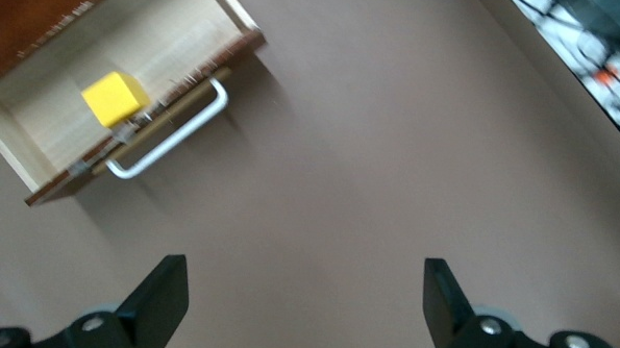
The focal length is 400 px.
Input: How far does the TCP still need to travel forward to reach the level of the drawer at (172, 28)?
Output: 376 millimeters
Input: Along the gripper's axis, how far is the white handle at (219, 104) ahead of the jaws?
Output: 337 millimeters
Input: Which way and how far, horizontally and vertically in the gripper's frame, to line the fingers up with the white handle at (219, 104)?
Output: Left by 129 millimeters; up by 42 millimeters
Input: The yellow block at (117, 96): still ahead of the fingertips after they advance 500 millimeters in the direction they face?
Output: No
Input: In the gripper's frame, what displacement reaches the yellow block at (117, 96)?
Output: Left by 240 millimeters; up by 53 millimeters; forward by 311 millimeters
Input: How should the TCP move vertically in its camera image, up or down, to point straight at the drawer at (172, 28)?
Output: Up
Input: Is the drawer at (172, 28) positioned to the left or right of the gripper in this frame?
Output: Left
